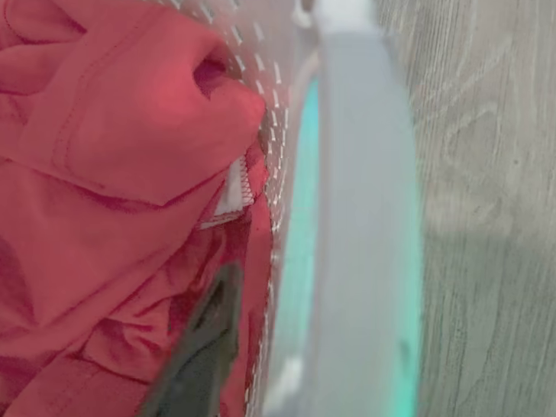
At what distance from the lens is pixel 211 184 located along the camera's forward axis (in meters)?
0.142

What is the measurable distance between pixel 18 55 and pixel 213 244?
0.105 metres

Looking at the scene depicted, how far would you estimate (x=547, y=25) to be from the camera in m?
0.229

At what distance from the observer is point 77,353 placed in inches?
5.89

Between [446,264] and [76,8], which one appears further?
[446,264]

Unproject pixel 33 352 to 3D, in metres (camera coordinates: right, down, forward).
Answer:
(-0.098, 0.058, 0.146)

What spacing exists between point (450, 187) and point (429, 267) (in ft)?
0.159

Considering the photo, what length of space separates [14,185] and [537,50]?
0.934ft

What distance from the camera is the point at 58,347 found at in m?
0.147

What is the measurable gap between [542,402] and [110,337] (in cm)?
23.0

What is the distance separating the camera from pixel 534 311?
213mm

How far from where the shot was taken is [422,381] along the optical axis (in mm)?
214

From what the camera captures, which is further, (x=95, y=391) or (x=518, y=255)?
(x=518, y=255)

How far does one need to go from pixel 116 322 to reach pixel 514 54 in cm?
26.2

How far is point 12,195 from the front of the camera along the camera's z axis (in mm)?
139

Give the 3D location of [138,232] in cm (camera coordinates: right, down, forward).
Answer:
(-5.3, 0.9, 14.1)

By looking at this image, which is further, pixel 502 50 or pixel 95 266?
pixel 502 50

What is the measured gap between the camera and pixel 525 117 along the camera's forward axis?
0.224 metres

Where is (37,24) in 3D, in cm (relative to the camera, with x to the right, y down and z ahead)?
(-9.4, -7.2, 14.3)

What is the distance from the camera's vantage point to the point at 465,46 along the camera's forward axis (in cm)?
22.9
